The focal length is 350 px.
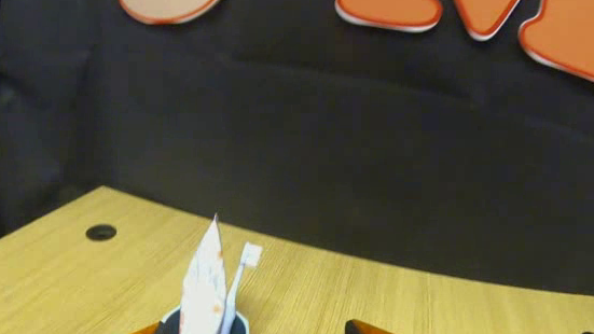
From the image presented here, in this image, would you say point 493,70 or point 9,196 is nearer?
point 493,70

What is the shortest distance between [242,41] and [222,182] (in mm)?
236

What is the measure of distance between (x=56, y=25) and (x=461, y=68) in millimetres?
640

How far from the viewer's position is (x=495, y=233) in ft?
1.365

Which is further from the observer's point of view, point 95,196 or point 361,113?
point 95,196

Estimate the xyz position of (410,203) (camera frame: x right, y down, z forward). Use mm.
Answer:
(149, 52, 432)

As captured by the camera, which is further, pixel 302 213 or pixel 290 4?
pixel 302 213

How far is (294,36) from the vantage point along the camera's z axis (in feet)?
1.228

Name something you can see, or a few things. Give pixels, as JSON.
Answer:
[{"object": "tube", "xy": [203, 292]}]

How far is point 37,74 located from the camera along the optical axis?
50.8cm

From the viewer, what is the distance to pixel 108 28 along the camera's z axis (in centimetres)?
43.2

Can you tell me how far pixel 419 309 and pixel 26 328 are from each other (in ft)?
1.729

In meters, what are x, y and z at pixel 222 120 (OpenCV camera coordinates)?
(-0.098, -0.072, 0.449)

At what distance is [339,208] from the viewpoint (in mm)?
470

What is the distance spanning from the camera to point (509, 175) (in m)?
0.376

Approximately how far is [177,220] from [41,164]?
354 millimetres

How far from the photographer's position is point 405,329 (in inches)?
15.67

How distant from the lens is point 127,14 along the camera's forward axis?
413mm
